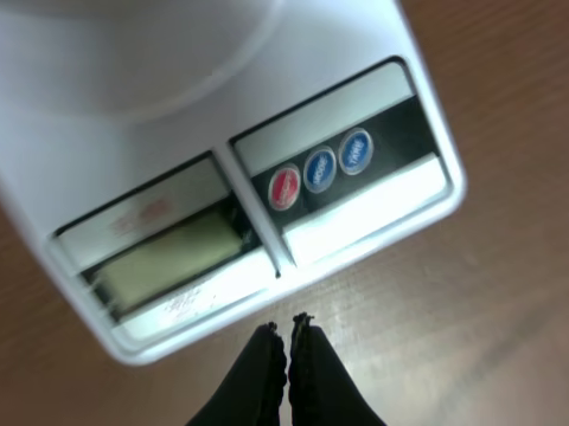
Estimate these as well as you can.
Prompt: What's the range from the camera to point (328,277)? Report lengths in centimeters. Leave out the unit.
Response: 16.4

Prompt: Find the distance between point (460,130) and the camera. Report lengths in centimeters. Leave out the unit.
Response: 15.8

Prompt: distance from camera to point (429,147)? Report lengths in centimeters. Leave out the unit.
Response: 14.1

Prompt: What's the range from the camera to point (388,314)? Report lengths in centimeters. Leave out the unit.
Response: 16.7

Prompt: I'm trying to tell which is farther from the camera, point (511,124) or point (180,104).
Response: point (511,124)

Prompt: Compute the depth of point (291,233) in camera coordinates. Report lengths in centimeters. Leave out the unit.
Response: 14.5

